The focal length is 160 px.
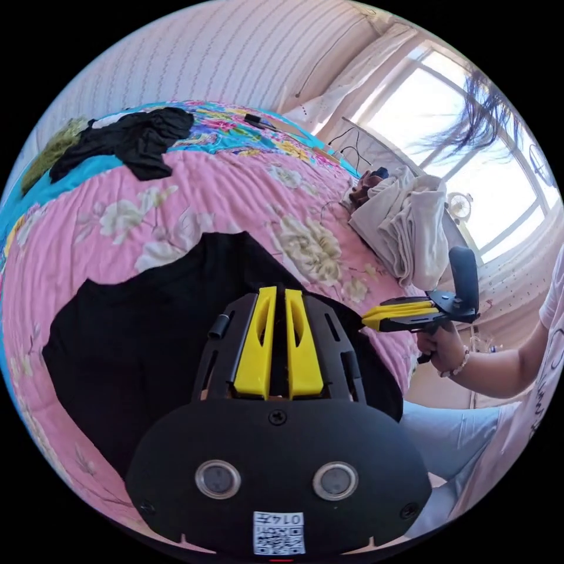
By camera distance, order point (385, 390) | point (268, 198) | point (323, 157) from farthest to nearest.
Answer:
1. point (323, 157)
2. point (268, 198)
3. point (385, 390)

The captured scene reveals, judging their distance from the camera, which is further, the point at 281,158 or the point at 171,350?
the point at 281,158

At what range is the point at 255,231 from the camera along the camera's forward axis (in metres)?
0.329

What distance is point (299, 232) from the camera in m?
0.391

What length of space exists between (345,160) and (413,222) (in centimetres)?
99.6

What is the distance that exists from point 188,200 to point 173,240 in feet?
0.358

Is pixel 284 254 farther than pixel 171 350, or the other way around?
pixel 284 254

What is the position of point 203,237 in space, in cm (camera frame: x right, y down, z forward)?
(-14.4, -9.1, 26.8)

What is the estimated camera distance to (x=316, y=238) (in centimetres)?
40.9

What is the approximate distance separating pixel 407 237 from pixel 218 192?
51.7cm

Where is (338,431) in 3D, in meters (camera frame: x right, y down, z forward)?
(0.018, 0.047, 0.040)

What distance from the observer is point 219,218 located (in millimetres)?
300

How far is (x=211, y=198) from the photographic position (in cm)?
30.8

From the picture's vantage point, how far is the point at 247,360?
0.232ft

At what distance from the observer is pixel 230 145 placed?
0.481 metres

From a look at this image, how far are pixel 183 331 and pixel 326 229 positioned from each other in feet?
1.386

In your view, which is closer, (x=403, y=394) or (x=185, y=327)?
(x=185, y=327)

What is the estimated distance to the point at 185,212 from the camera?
270 mm

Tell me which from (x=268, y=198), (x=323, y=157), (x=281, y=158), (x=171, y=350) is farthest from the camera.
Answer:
(x=323, y=157)

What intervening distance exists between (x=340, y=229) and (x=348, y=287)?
0.210 meters

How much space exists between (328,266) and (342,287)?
0.196ft

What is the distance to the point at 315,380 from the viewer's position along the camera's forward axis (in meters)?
0.063

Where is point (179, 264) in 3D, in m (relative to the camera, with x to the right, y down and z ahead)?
(-0.164, -0.036, 0.228)
